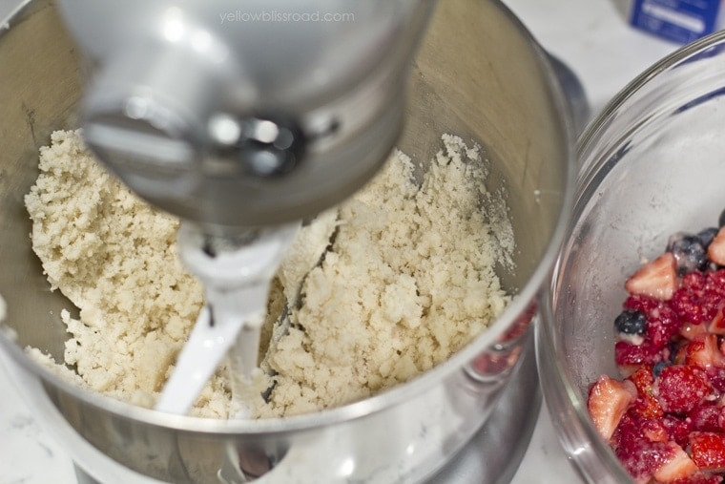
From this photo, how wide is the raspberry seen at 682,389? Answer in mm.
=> About 19 mm across.
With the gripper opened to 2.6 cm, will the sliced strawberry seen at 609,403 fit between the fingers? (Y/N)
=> Y
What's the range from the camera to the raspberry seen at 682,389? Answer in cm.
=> 52.2 cm.
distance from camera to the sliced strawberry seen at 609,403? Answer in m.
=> 0.509 m, roughly.
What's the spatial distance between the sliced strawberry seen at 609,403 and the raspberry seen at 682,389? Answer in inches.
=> Close to 1.4 in.
